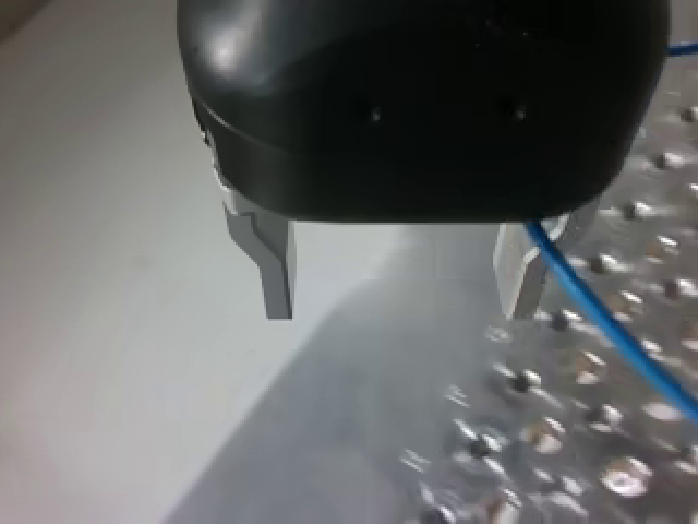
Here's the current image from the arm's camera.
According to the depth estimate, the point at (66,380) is 9 inches from the camera.
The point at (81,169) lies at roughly 11 inches from the camera.
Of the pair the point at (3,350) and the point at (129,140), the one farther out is the point at (129,140).
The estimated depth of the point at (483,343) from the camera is 7 inches.
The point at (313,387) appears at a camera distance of 7 inches.
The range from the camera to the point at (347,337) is 8 inches.
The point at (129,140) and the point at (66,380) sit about 5 inches from each other.
